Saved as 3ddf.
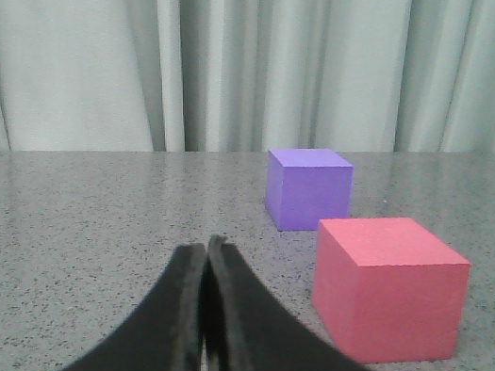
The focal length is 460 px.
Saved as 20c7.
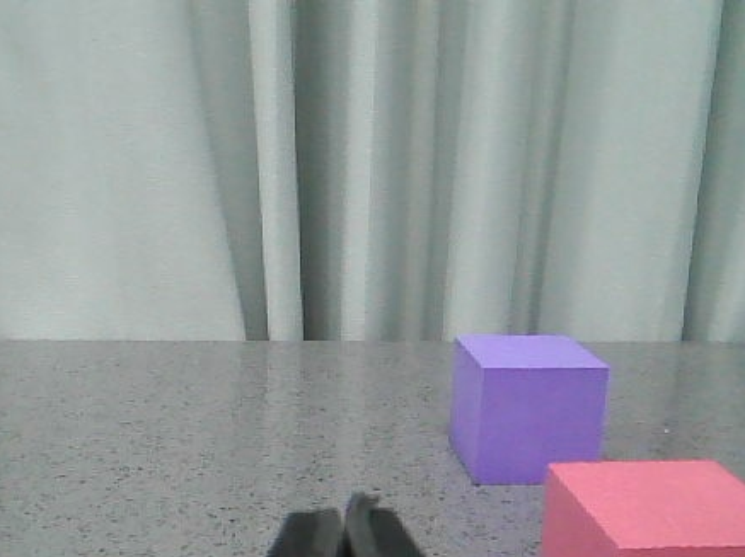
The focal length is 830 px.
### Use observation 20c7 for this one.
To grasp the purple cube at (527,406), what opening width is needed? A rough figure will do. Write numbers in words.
eighty-one millimetres

